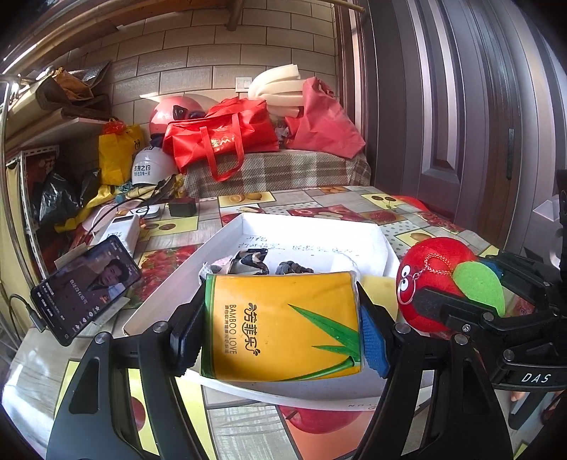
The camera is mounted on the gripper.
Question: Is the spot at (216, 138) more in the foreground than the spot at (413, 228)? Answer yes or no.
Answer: No

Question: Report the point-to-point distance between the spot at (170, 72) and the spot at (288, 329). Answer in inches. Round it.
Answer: 47

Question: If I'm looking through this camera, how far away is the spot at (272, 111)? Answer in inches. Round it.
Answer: 32

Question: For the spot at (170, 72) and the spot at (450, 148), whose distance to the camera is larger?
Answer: spot at (170, 72)

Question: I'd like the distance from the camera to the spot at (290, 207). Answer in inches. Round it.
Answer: 22

